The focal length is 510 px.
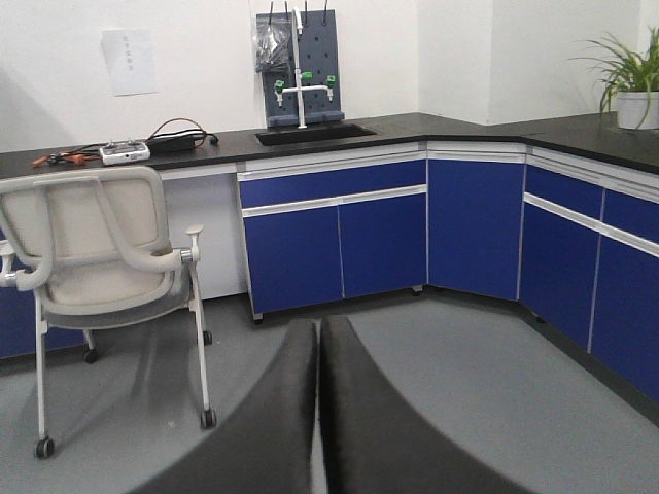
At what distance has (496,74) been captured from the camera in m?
2.065

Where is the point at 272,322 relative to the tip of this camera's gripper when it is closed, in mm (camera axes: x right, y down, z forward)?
(-200, 396, 2067)

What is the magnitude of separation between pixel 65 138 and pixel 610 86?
2.298 m

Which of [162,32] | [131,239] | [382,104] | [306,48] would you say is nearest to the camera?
[131,239]

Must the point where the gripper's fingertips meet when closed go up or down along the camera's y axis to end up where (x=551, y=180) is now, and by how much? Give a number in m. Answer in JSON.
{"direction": "up", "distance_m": 0.179}

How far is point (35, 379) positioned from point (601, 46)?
8.575ft

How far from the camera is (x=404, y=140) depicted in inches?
79.46

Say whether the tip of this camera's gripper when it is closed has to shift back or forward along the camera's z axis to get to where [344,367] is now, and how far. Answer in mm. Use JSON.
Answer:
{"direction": "back", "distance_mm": 29}

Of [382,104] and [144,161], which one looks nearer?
[144,161]

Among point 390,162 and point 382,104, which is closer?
point 390,162

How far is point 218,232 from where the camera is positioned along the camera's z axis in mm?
2294

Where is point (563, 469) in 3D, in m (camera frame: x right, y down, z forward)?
(0.635, 0.640, 1.330)

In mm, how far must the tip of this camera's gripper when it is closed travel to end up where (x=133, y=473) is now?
1552

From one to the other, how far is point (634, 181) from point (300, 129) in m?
1.390

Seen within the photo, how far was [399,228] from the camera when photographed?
214.7 cm

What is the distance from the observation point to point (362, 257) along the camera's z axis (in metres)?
2.148

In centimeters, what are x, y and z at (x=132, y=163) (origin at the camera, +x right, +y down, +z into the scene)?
(-67.9, -22.1, 185.8)

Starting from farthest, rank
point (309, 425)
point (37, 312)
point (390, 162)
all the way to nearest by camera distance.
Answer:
point (390, 162) > point (37, 312) > point (309, 425)

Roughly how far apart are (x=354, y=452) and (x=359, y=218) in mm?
2029

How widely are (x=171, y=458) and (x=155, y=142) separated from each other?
1.174 metres

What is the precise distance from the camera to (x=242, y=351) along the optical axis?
78.15 inches

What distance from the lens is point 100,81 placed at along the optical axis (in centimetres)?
232.2

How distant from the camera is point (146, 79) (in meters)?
2.363

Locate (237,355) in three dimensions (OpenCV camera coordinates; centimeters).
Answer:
(-31.3, 50.6, 195.5)

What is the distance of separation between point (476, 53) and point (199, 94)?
1270 millimetres

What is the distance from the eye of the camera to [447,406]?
5.232 ft

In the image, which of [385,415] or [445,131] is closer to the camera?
[385,415]
